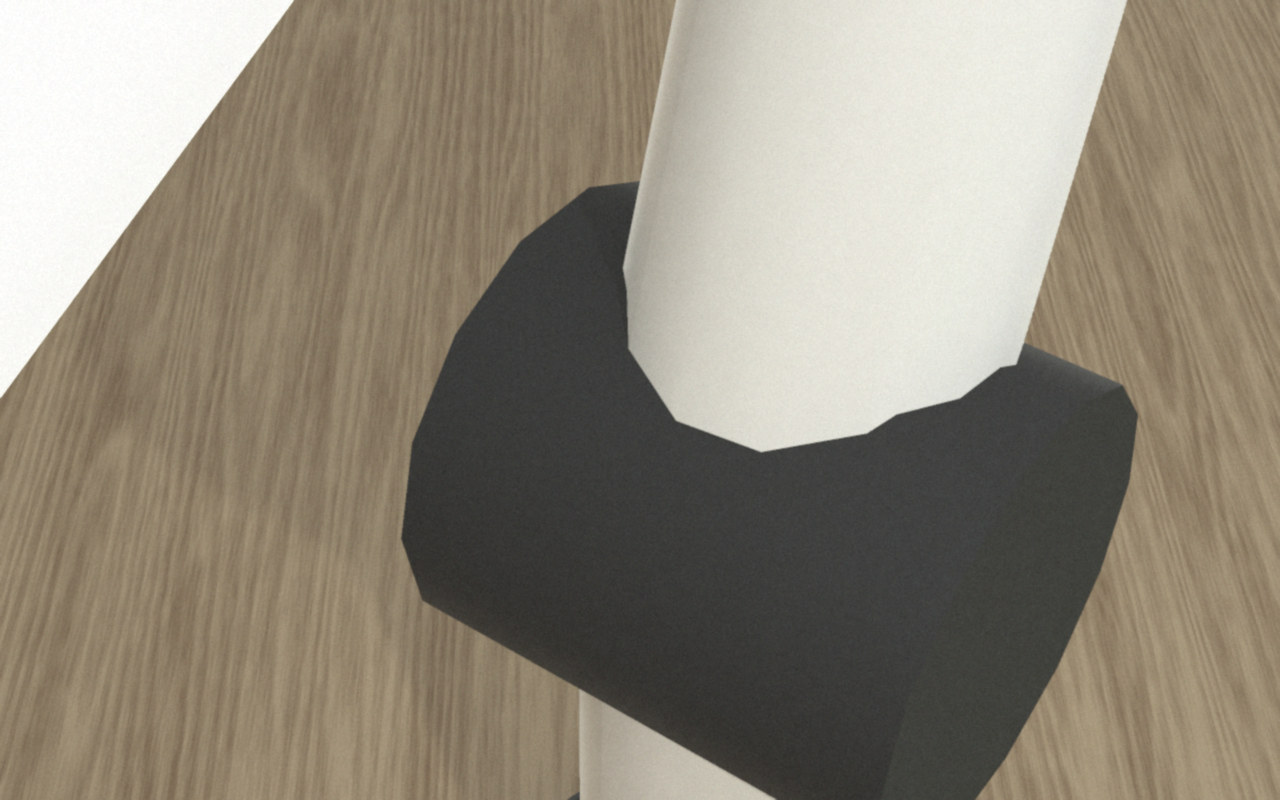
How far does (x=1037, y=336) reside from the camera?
80.3cm

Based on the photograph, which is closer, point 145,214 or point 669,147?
point 669,147

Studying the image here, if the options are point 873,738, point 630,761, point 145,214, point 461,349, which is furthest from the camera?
point 145,214

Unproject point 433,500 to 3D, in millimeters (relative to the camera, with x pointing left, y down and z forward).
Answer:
(42, 20, 428)

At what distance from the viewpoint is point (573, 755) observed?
2.129ft

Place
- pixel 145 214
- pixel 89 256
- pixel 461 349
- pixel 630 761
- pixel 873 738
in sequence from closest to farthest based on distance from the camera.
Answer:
pixel 89 256 < pixel 873 738 < pixel 461 349 < pixel 630 761 < pixel 145 214

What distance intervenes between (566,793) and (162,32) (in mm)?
509

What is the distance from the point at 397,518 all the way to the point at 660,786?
11.27 inches

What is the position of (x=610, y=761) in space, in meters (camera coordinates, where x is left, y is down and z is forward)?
(0.007, 0.080, 0.468)

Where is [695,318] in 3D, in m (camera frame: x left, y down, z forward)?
(-0.010, -0.015, 0.393)

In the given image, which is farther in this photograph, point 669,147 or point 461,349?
point 461,349

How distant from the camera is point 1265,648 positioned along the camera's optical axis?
2.253ft

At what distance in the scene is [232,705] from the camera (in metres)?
0.66

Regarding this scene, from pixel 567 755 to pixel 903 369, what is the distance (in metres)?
0.29

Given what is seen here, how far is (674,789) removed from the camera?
45.4 cm

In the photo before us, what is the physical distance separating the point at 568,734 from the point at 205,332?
239 millimetres

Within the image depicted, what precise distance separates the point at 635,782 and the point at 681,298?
12.4 cm

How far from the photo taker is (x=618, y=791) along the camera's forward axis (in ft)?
1.55

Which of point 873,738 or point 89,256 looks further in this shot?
point 873,738

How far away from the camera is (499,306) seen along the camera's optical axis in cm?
42.3

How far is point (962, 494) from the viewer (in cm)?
38.2

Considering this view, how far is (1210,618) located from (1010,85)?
377 mm

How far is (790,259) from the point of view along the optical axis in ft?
1.24
